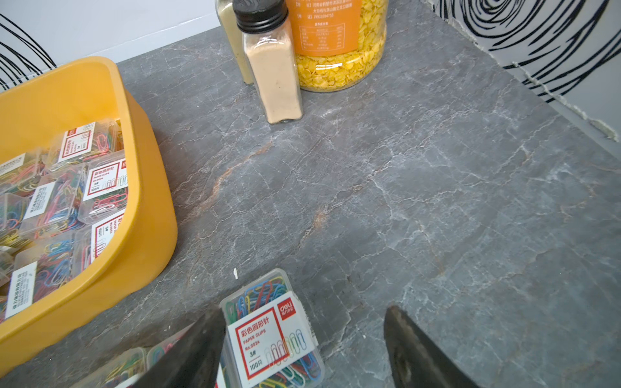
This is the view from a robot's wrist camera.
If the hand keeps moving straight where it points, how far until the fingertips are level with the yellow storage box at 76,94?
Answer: 19.8 centimeters in the pointing direction.
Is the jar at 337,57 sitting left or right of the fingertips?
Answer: Right!
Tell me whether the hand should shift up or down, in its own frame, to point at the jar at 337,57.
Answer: In the gripper's own frame, pointing straight at the jar at 337,57 requires the gripper to move up.
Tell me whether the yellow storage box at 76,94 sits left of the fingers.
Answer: yep
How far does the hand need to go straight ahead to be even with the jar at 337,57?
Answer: 19.7 centimeters along the approach axis.
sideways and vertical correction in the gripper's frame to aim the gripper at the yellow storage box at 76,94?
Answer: The gripper should go 25.6 centimeters left and 7.2 centimeters up.
